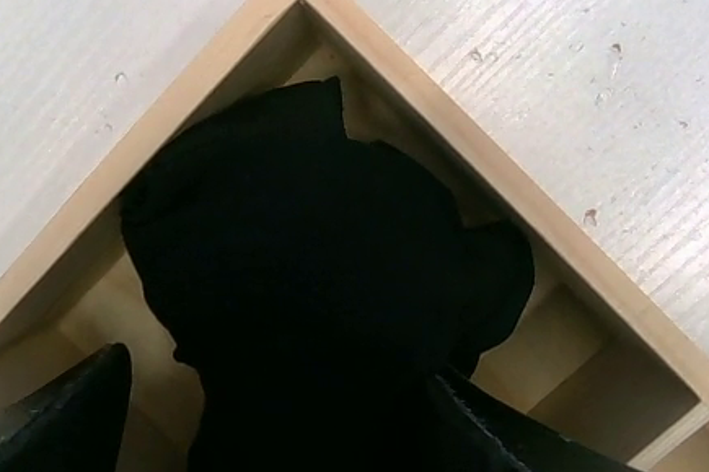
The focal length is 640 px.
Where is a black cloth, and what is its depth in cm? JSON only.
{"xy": [315, 275], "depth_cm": 12.1}
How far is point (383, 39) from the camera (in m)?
0.12
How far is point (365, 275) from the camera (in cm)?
12.2
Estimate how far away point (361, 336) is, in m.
0.12
